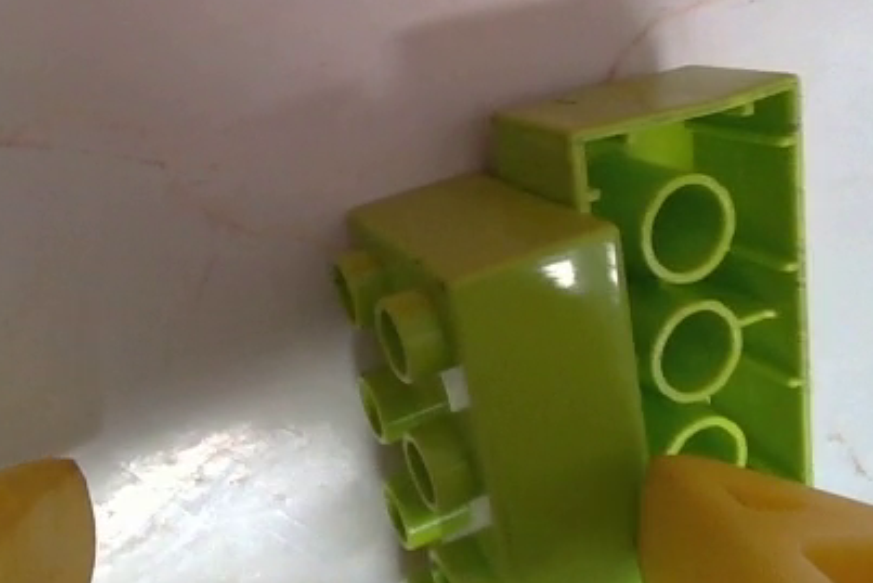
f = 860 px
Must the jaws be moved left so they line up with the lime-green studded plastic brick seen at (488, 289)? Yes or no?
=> No.
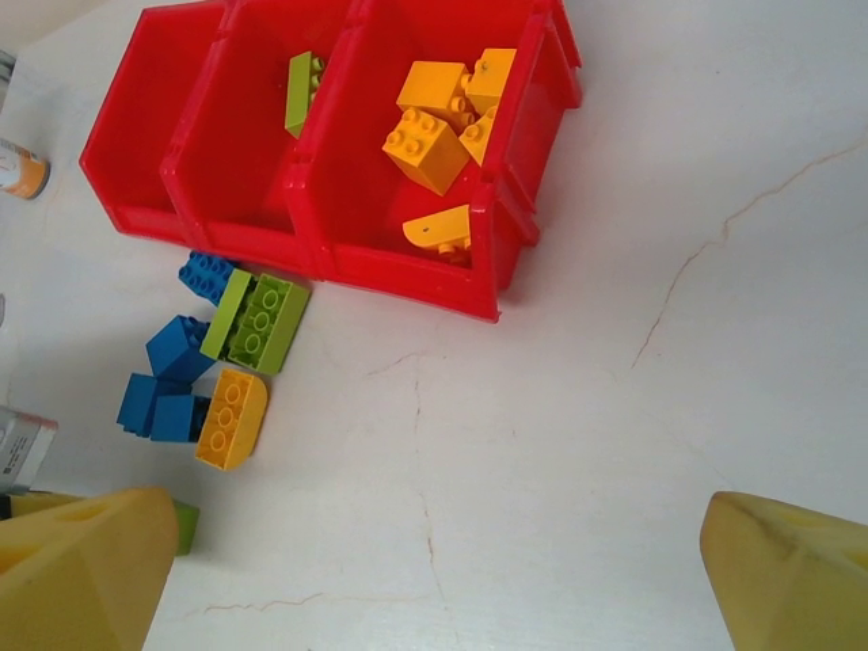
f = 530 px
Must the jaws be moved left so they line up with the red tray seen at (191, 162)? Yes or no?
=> Yes.
